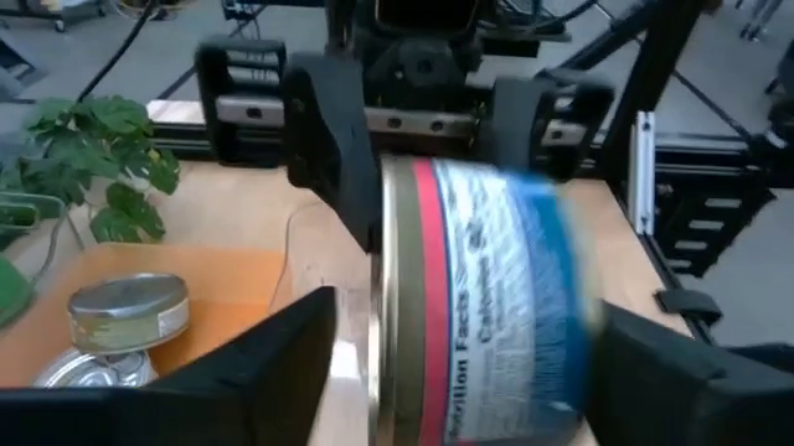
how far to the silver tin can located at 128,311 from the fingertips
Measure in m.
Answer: roughly 0.301 m
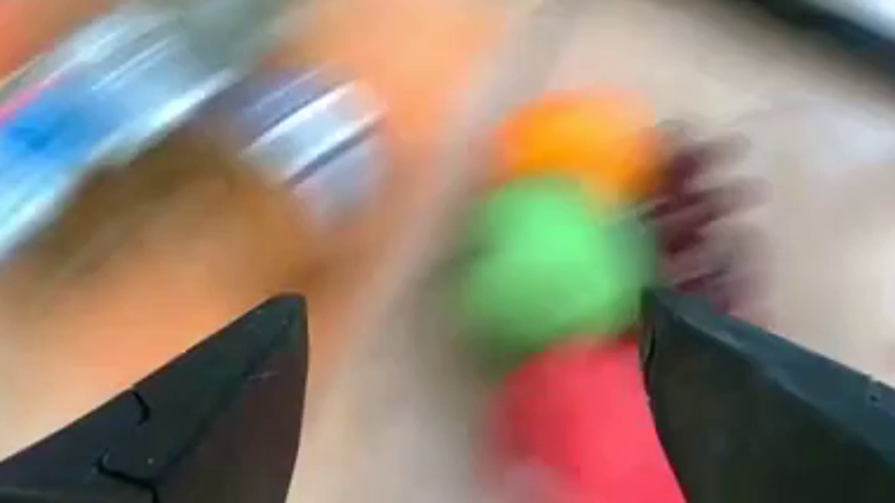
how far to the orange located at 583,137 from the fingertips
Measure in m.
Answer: roughly 0.272 m
